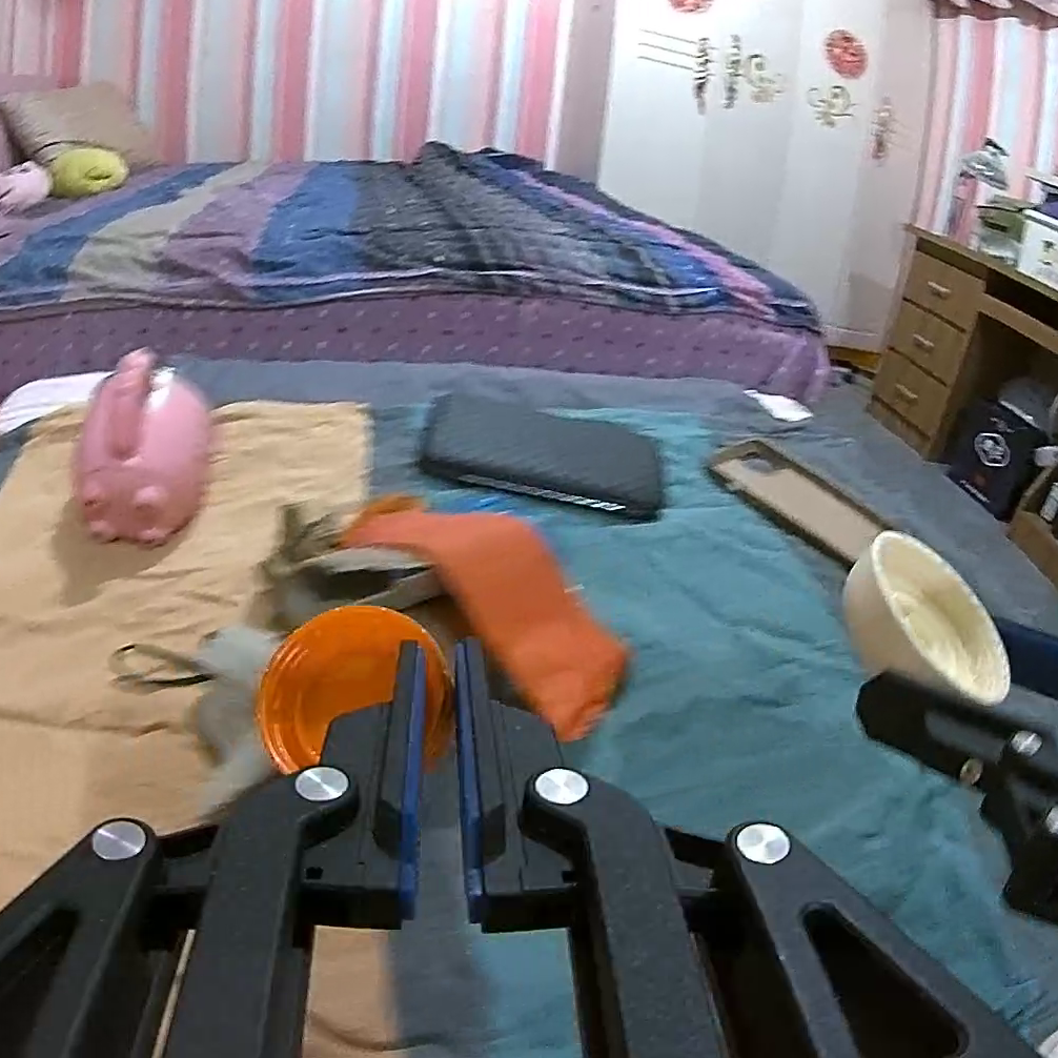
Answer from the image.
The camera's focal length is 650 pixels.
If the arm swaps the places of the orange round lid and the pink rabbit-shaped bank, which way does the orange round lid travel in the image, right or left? left
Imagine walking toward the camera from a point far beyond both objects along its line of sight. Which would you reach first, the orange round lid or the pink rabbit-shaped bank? the pink rabbit-shaped bank
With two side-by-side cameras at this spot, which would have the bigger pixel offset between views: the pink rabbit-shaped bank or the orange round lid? the orange round lid
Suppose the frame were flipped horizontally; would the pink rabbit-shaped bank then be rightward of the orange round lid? yes
